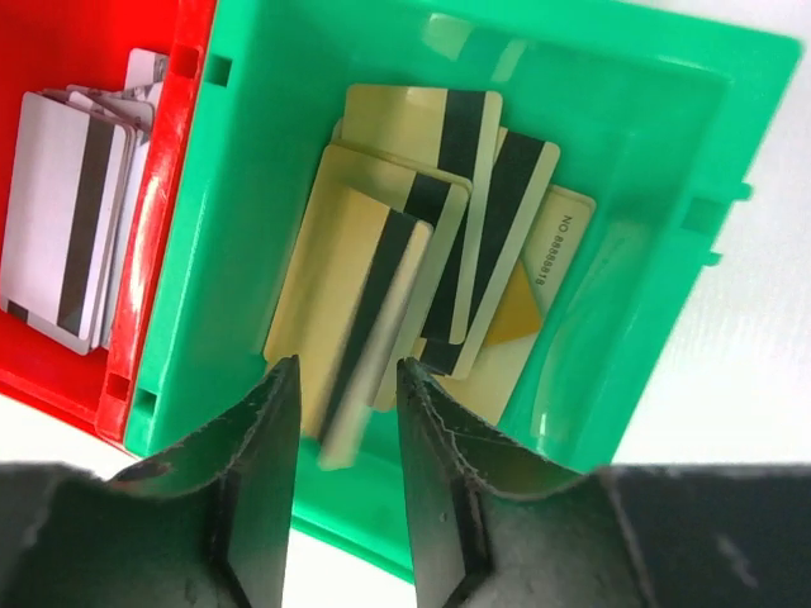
Looking at the green bin near (634,82), would the card near (432,126) have to come closer to the camera or go farther from it to end up there?
closer
As the image shows it, is the green bin near (634,82) left or right of the card near (432,126)?
right
